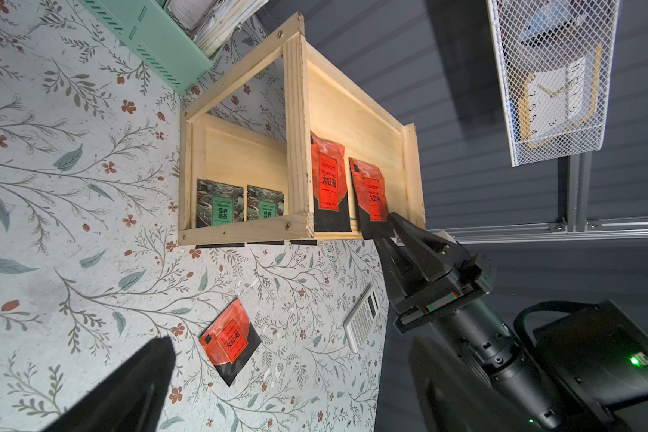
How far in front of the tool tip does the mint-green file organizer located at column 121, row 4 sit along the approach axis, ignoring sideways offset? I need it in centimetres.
Approx. 29 cm.
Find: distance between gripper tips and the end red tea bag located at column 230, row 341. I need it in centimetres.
About 33 cm from the end red tea bag located at column 230, row 341.
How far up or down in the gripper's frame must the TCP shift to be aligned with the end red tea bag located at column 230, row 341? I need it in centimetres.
The up/down move of the end effector in its own frame that lines it up with the end red tea bag located at column 230, row 341 is 25 cm down.
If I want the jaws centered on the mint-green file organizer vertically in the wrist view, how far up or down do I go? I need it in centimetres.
15 cm up.
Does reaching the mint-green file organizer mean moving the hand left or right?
Going by the photo, left.
